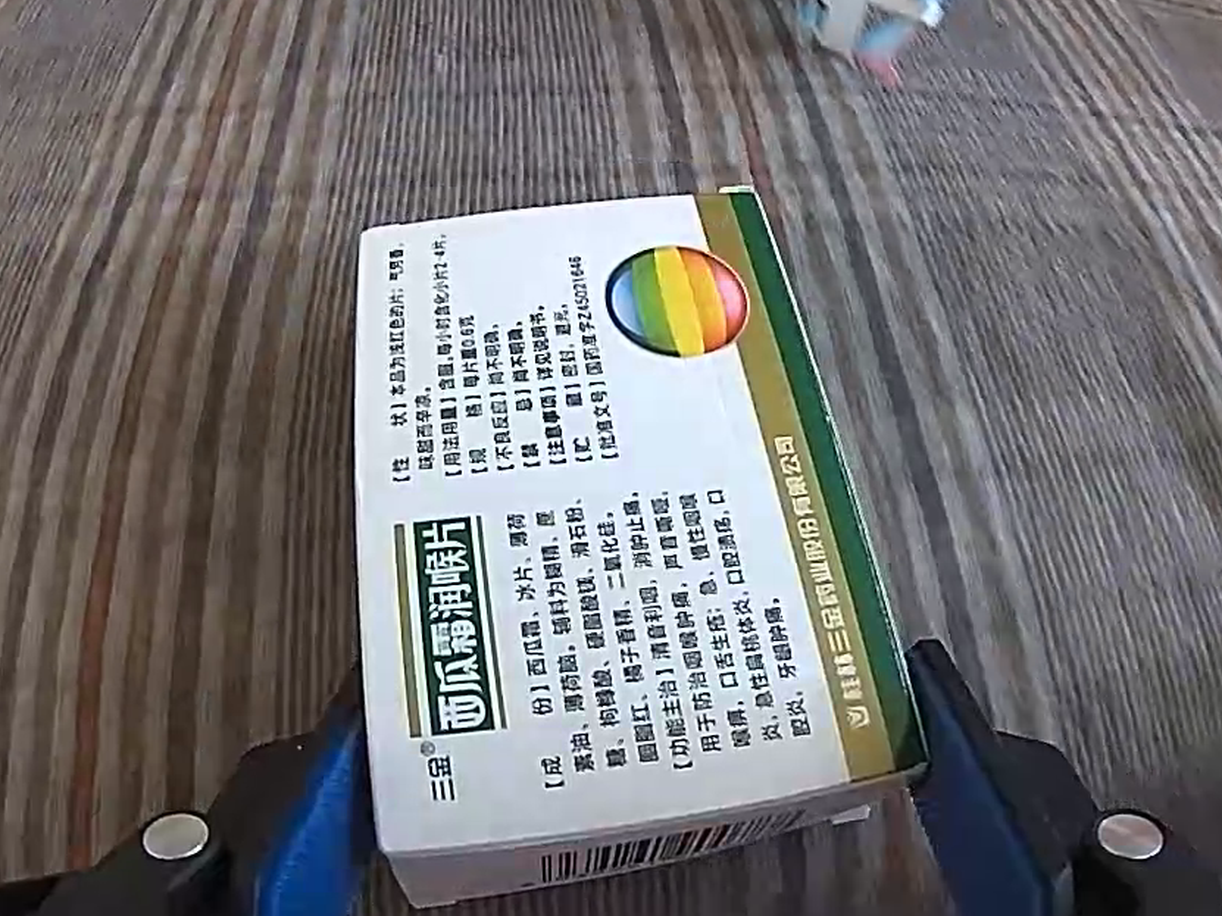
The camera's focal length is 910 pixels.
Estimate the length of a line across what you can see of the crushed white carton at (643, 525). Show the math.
True size ≈ 6.3 cm
Endpoints: (358, 574), (850, 490)
Size in pixels = √((850 - 358)² + (574 - 490)²) = 499 px
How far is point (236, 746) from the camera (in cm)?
11.7
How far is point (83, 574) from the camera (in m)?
0.126
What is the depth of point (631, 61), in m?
0.204
